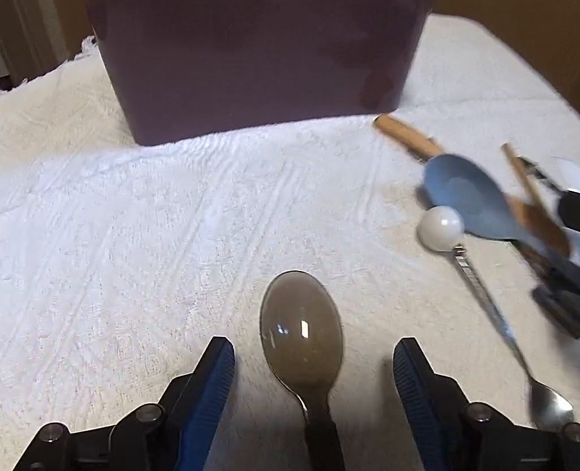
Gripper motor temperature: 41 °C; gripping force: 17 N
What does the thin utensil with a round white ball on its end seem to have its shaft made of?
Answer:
Shiny metal.
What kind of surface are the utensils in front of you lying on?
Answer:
They are lying on a white, slightly wrinkled covering.
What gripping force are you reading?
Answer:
My gripping force reading is 17 N.
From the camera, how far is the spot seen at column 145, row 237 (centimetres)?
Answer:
In camera coordinates, the spot seen at column 145, row 237 has a depth of 16.5 cm.
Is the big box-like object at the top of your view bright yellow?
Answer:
No, it's dark purple-brown.
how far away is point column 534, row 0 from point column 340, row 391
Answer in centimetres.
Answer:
The segment joining point column 340, row 391 and point column 534, row 0 has a length of 82.2 cm.
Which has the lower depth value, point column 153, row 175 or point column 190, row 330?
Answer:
Comparing point column 153, row 175 with point column 190, row 330, the nearer to the camera is point column 190, row 330.
